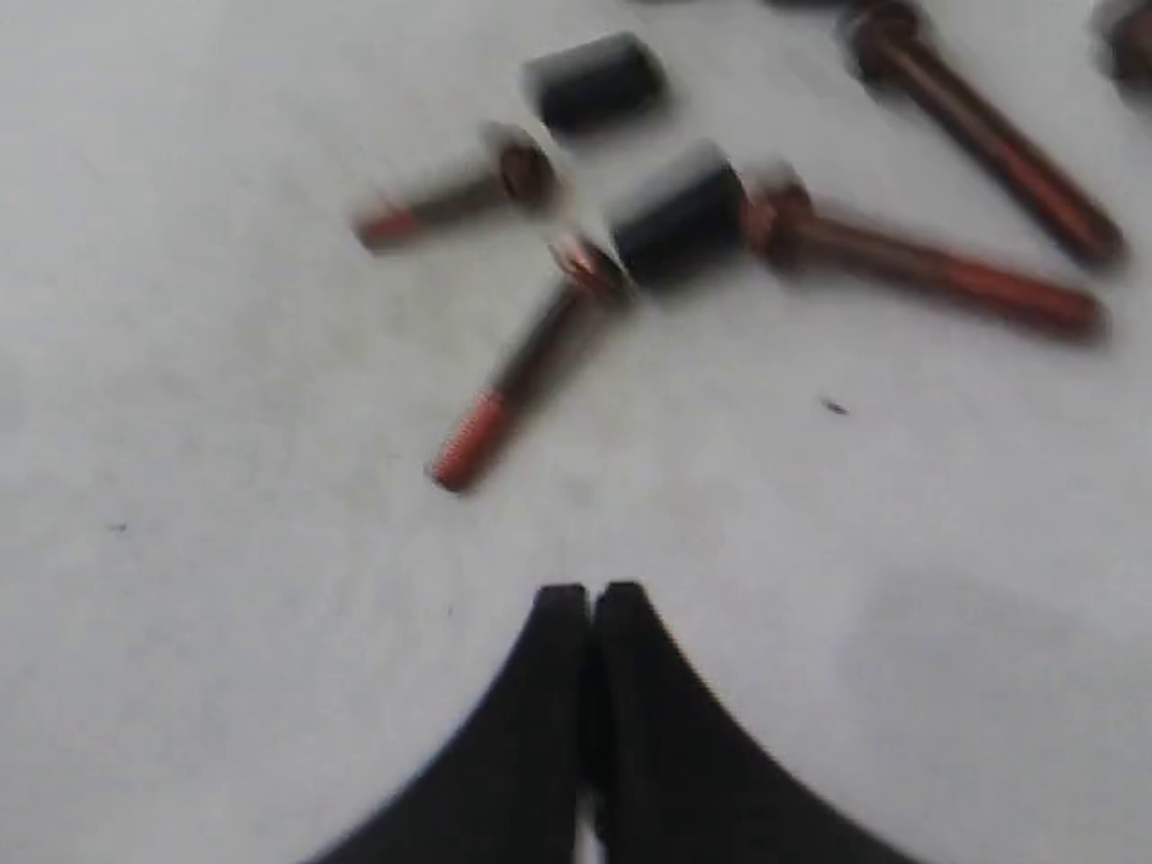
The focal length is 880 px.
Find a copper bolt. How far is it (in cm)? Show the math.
Pixel: (785, 233)
Edge pixels: (745, 206), (1075, 336)
Span in the image = √((1075 - 745)² + (336 - 206)²) = 355 px
True span ≈ 7.3 cm
Depth = focal length × true span / span in the image = 880 × 7.3 / 355 = 18.1 cm
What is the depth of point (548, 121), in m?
0.267
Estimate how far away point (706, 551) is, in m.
0.189
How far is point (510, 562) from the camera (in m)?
0.214
